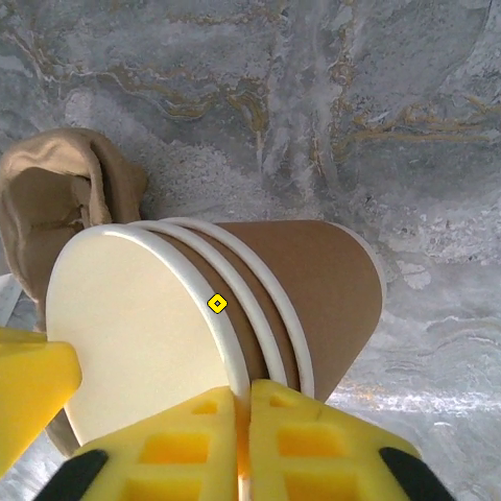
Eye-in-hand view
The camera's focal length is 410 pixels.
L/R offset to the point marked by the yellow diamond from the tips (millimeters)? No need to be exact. 5 millimeters left
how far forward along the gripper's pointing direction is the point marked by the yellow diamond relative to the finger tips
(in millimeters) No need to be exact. About 5 millimeters
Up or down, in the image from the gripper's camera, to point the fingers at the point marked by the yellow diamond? Up
